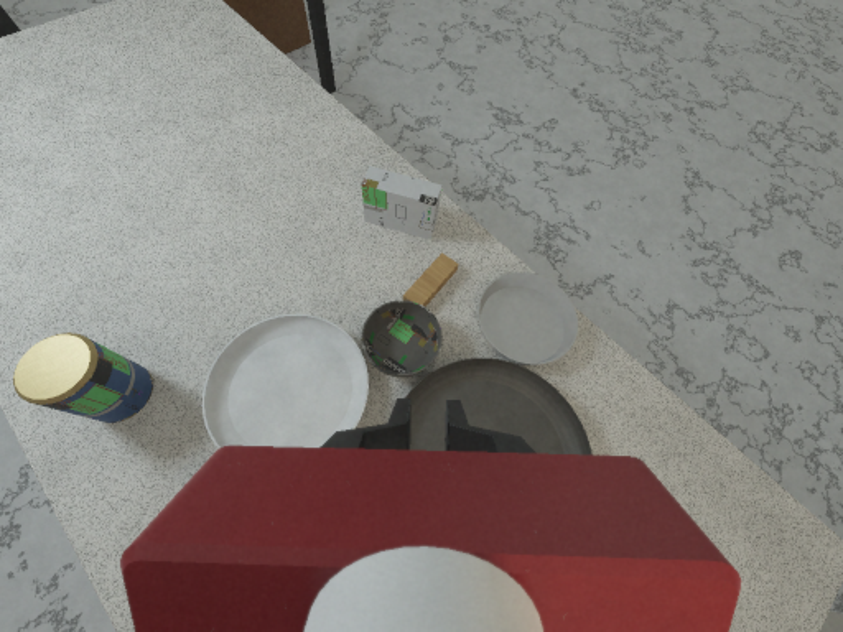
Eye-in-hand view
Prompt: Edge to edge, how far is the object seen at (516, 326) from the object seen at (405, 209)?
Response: 12.1 cm

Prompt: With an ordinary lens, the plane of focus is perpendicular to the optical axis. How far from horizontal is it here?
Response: 25 degrees

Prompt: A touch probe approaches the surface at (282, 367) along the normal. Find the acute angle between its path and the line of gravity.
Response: 0 degrees

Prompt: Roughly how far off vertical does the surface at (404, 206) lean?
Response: 0 degrees

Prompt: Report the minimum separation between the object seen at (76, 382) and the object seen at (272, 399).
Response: 7.1 cm

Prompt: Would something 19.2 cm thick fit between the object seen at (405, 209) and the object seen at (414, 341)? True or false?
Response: False

